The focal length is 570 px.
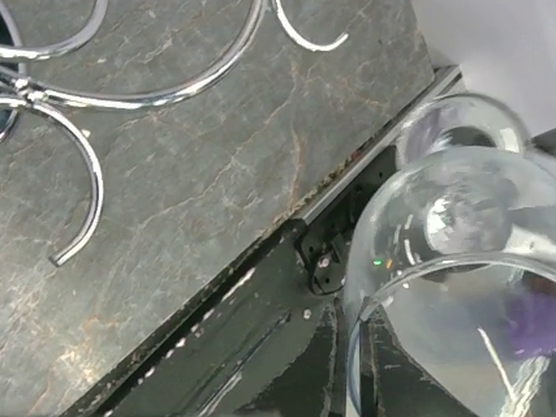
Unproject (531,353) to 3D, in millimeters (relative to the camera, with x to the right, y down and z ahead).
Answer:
(66, 38, 137)

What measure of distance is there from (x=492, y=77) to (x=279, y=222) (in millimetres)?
414

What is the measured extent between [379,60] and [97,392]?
0.46 metres

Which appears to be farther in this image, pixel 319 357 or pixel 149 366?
pixel 149 366

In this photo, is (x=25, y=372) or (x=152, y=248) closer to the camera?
(x=25, y=372)

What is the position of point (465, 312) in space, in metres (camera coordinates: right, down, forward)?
(0.048, 0.027, 0.139)

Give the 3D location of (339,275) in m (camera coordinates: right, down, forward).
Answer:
(0.065, 0.070, 0.582)

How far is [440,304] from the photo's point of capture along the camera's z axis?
139mm

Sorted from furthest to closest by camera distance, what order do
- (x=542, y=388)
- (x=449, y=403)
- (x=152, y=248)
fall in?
(x=152, y=248), (x=542, y=388), (x=449, y=403)

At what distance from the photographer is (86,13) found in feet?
1.39

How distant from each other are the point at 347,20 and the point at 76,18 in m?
0.30

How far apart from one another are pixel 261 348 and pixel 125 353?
0.13 meters

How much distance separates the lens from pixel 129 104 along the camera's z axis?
17.8 cm

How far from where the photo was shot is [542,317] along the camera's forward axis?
0.14 meters

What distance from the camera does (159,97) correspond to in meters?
0.18

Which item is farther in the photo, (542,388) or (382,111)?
(382,111)

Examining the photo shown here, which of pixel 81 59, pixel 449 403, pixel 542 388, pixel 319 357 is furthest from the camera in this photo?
pixel 81 59

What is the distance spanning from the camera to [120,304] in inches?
17.04

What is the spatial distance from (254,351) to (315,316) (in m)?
0.08

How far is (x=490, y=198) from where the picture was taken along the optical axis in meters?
0.15

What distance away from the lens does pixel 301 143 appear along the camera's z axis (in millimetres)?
566

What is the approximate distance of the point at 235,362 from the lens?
49.9cm

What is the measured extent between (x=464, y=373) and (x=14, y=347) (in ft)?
1.07
